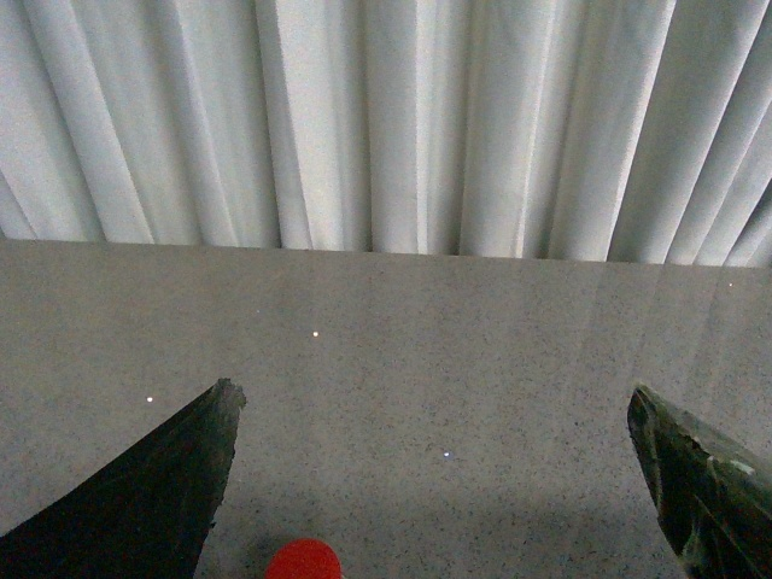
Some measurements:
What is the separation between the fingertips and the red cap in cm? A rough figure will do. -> That's about 19 cm.
